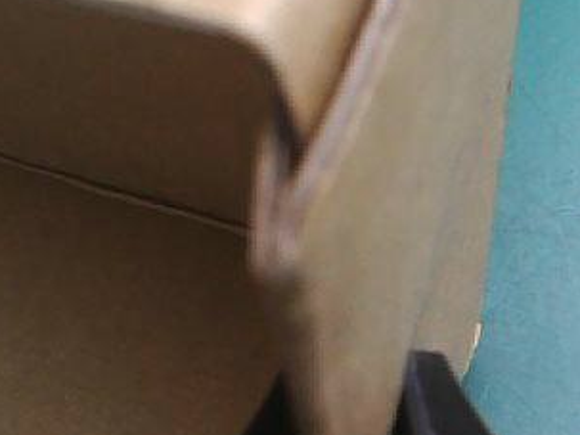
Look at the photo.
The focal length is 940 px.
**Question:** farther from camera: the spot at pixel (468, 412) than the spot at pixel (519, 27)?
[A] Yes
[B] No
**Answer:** B

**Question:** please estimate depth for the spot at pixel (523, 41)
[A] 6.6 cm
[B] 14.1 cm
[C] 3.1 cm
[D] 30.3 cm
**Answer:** D

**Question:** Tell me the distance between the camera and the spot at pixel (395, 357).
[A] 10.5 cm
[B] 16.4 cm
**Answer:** A

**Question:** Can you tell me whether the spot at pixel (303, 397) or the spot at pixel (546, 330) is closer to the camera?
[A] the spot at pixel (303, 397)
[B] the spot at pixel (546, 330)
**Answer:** A

